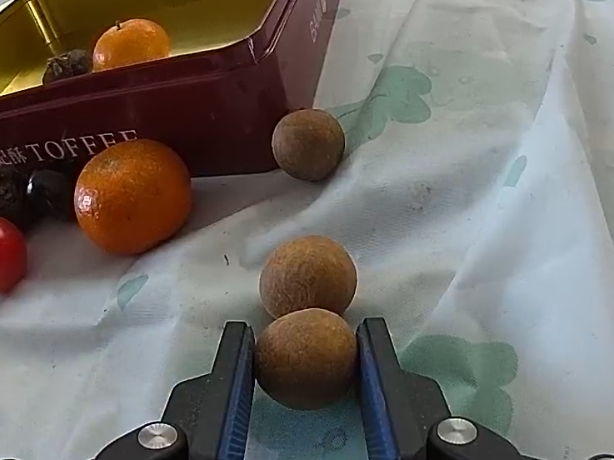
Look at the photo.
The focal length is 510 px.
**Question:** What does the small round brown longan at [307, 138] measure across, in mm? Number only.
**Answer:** 24

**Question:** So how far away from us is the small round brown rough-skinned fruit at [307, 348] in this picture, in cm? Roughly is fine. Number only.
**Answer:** 11

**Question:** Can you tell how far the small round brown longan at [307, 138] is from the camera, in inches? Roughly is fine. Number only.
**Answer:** 6

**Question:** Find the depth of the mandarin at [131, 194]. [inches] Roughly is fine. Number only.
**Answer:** 6

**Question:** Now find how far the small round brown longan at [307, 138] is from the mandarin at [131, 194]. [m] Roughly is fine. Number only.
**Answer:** 0.06

